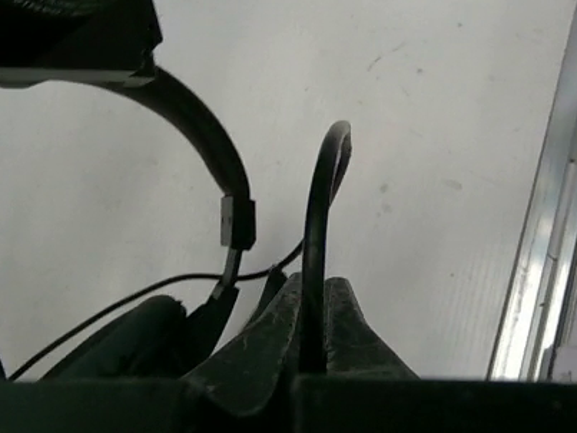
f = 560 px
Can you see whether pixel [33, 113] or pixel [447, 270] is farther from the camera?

pixel [33, 113]

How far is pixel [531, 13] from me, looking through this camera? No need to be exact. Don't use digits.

forty-four centimetres

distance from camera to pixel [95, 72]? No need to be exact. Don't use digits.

seventeen centimetres

